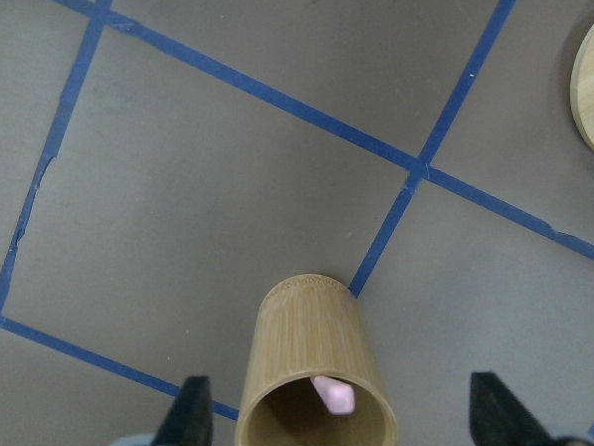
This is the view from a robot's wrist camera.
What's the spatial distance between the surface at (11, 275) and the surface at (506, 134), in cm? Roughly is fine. Just about 37 cm.
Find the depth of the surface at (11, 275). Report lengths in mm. Roughly 345 mm.
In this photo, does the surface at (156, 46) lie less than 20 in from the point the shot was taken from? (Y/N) Y
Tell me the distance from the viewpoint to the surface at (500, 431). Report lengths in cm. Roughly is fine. Looks like 13 cm.
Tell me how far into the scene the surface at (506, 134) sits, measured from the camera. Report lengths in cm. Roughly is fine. The depth is 32 cm.
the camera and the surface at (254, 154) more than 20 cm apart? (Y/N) Y
